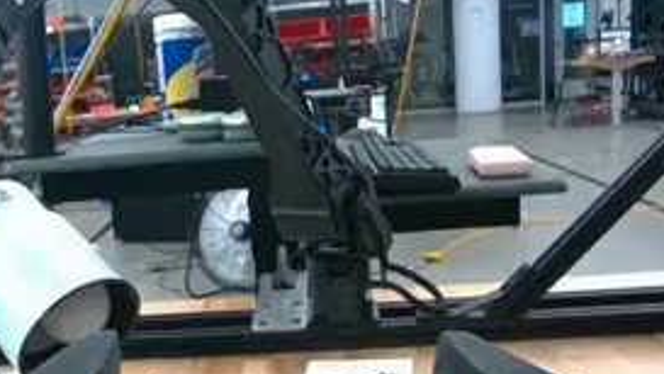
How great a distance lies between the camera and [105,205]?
113.6cm

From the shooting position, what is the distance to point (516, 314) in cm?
74.3

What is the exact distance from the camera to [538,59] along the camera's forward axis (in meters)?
4.763

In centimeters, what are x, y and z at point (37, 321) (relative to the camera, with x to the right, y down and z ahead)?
(-21.7, 9.9, 55.2)

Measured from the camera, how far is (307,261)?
725 millimetres

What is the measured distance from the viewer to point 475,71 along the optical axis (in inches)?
184.47

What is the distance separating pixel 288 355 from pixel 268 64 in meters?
0.269

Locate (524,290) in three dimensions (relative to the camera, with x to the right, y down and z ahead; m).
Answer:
(0.168, 0.094, 0.736)

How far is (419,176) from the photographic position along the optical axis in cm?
110.0

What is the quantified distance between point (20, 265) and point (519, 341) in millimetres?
443

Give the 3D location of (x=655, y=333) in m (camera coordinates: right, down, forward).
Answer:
(0.281, 0.131, 0.740)

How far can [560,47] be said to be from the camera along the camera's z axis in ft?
15.745

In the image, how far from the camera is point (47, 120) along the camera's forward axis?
116.4cm

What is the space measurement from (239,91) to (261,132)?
0.041 m

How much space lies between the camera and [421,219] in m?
1.108
